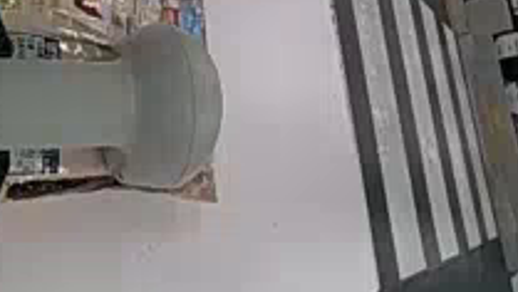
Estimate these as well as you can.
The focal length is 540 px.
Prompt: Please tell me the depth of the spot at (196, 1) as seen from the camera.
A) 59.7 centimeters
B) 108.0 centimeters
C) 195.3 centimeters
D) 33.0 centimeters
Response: D

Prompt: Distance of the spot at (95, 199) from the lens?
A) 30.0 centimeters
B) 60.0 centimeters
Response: A

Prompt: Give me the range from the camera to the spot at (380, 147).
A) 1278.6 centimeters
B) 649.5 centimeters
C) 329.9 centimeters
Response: C

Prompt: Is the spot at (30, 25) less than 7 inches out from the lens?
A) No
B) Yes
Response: A

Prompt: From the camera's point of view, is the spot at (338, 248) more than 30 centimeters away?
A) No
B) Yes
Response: B

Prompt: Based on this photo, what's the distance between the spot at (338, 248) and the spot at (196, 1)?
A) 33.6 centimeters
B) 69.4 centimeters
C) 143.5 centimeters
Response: A

